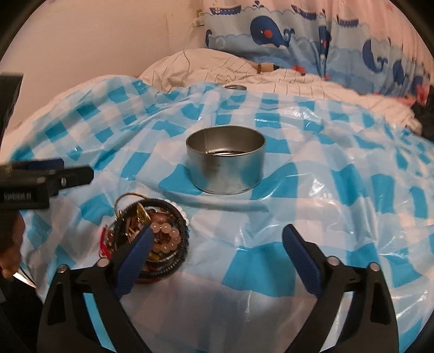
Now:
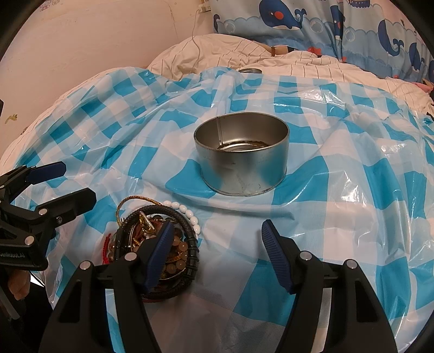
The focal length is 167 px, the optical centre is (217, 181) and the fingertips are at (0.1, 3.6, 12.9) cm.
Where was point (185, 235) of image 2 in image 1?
[176, 223]
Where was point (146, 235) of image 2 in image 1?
[140, 226]
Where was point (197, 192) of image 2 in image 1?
[186, 191]
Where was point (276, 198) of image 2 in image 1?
[253, 195]
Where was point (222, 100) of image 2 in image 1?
[209, 114]
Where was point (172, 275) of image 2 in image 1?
[165, 257]
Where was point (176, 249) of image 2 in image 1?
[166, 236]
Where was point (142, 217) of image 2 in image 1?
[140, 208]
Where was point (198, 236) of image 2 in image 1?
[187, 226]
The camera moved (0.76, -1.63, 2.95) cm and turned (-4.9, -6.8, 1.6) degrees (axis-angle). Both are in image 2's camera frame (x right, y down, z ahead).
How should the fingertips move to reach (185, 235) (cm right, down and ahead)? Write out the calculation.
In image 1: (176, 223)
Lens distortion: small
Without the rotation = (176, 223) rotated by (4.9, 6.8, -1.6) degrees = (198, 208)
Disparity in y = 208 − 235 = -27 px
Pixels from centre = 208 − 181 = 27 px
Depth = (focal length × move down − pixels from centre × move ahead) / disparity = (167 × (-1.63) − 27 × 2.95) / (-27) = (-272.21 − 79.65) / (-27) = -351.86 / (-27) = 13.0 cm
Right of the camera ≈ -2.6 cm
Down from the camera ≈ 4.4 cm
From the fingertips = (right, down, depth) − fingertips = (-2.6, 4.4, 13.0) − (0.1, 3.6, 12.9) = (-2.7, 0.8, 0.1) cm
If I closed now, would that point be between the fingertips? maybe
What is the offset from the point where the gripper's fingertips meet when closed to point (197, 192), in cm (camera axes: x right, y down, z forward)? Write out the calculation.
In image 1: (186, 191)
Lens distortion: small
Without the rotation = (186, 191) rotated by (4.9, 6.8, -1.6) degrees = (206, 177)
Disparity in y = 177 − 192 = -15 px
Pixels from centre = 177 − 181 = -4 px
Depth = (focal length × move down − pixels from centre × move ahead) / disparity = (167 × (-1.63) − (-4) × 2.95) / (-15) = (-272.21 − (-11.8)) / (-15) = -260.41 / (-15) = 17.4 cm
Right of the camera = (x − centre x) × depth / focal length = (197 − 217) × 17.4 / 167 = -2.1 cm
Down from the camera = (y − centre y) × depth / focal length = (192 − 181) × 17.4 / 167 = 1.1 cm
From the fingertips = (right, down, depth) − fingertips = (-2.1, 1.1, 17.4) − (0.1, 3.6, 12.9) = (-2.2, -2.5, 4.5) cm
If I closed now, would that point be between the fingertips? no
